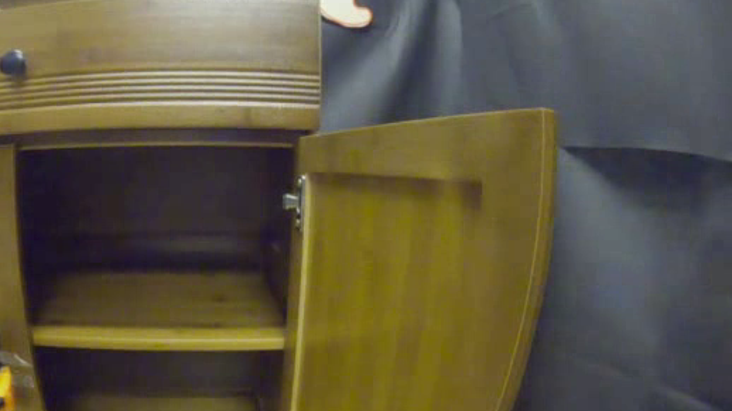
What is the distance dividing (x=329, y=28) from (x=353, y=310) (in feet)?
3.040

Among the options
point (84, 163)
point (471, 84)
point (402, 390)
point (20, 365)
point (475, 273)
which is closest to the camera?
point (475, 273)

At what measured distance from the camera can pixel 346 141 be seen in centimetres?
33.2

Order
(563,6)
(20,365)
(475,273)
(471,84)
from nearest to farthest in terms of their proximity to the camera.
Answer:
1. (475,273)
2. (20,365)
3. (563,6)
4. (471,84)

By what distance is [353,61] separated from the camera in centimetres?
107.4

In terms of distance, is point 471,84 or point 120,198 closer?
point 120,198

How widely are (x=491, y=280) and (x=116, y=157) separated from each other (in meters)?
0.683

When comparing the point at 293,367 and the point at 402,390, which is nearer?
the point at 402,390

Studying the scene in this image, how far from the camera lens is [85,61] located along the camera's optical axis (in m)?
0.336

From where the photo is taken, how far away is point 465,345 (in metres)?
0.208

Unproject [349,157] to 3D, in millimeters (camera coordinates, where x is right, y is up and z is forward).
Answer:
(-11, 40, 330)

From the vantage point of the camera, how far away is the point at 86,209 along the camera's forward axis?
0.656m

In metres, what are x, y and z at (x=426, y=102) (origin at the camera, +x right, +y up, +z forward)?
(0.169, 0.308, 1.167)

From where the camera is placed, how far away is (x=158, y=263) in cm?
71.6

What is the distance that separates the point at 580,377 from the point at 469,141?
781 mm

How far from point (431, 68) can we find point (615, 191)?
630 millimetres

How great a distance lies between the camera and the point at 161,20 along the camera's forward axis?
14.21 inches

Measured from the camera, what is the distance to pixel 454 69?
120.5cm

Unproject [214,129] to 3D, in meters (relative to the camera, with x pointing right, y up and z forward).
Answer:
(-0.132, 0.081, 0.383)

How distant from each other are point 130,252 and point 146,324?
32.2 centimetres

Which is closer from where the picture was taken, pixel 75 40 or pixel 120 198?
pixel 75 40

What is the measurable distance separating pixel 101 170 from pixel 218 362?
0.453 m

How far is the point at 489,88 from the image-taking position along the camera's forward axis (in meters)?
1.083
